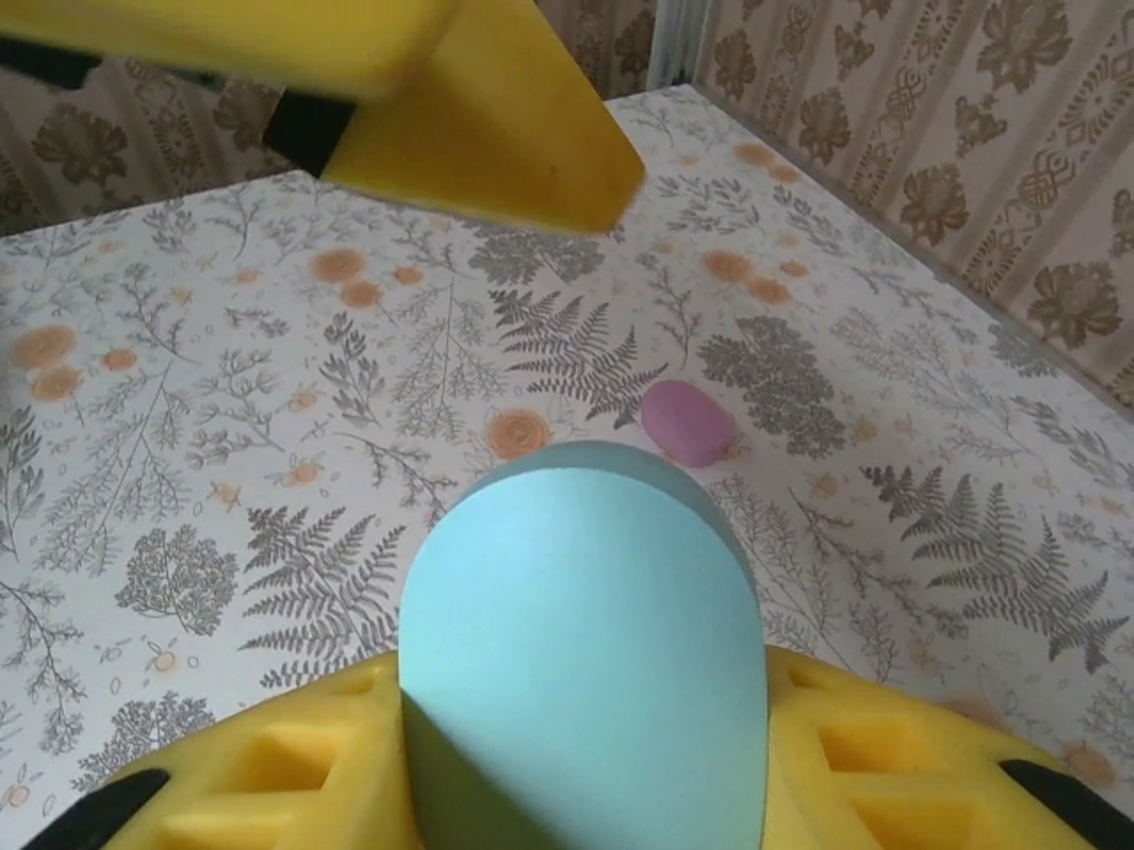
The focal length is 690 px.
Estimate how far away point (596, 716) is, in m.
0.071
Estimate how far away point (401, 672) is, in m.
0.073
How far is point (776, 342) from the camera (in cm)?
50.4
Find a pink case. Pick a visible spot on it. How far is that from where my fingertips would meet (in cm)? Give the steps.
Where the fingertips would meet: pixel (580, 687), depth ≈ 9.3 cm
Pink case: pixel (686, 424), depth ≈ 41.9 cm
Forward = object depth − fingertip depth = 41.9 − 9.3 = 32.6 cm
Right of the fingertips ≈ 6.8 cm
Down from the fingertips ≈ -3.6 cm
Distance = √(forward² + right² + down²) = √(32.6² + 6.8² + (-3.6)²) = 33.5 cm
